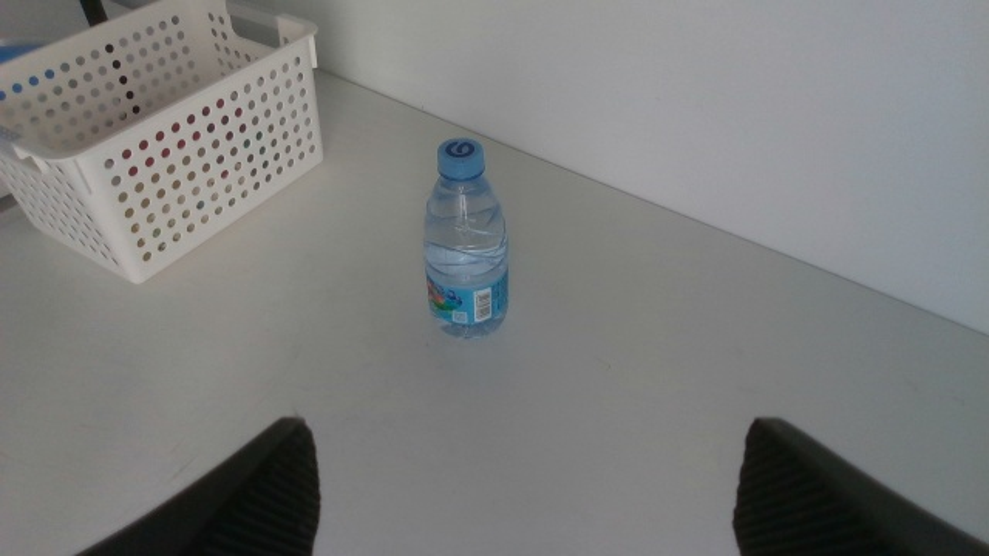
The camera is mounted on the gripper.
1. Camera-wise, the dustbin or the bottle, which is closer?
the bottle
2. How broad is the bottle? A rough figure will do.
6 cm
